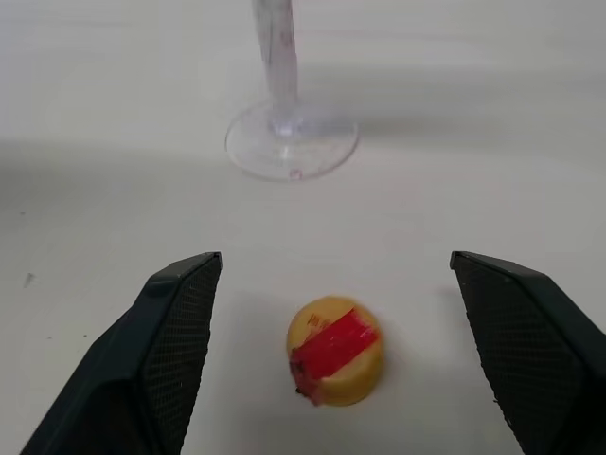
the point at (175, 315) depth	7 centimetres
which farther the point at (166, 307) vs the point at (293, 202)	the point at (293, 202)
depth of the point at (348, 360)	11 centimetres
